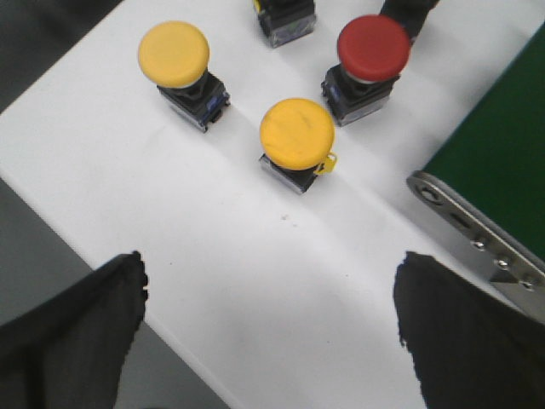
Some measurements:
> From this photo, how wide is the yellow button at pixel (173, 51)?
Roughly 3.6 cm.
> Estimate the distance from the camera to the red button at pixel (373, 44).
Roughly 21.7 cm.
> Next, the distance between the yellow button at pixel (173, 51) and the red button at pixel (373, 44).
Roughly 10.4 cm.
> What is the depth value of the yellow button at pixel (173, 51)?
Roughly 21.9 cm.
